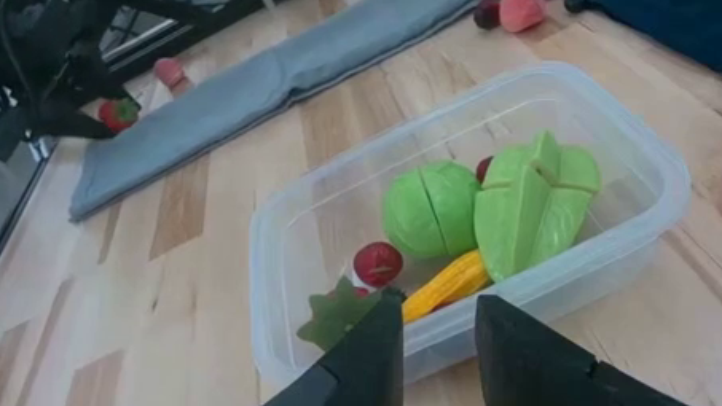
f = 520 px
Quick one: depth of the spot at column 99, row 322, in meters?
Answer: Approximately 0.356 m.
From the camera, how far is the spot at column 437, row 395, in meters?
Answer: Around 0.211 m.
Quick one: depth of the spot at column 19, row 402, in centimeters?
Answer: Maybe 33.3 cm.
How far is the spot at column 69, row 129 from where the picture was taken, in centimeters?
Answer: Around 53.4 cm.
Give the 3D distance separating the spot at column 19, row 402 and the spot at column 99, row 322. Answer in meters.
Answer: Around 0.065 m, point to point.
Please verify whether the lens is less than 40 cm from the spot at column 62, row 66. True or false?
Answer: false
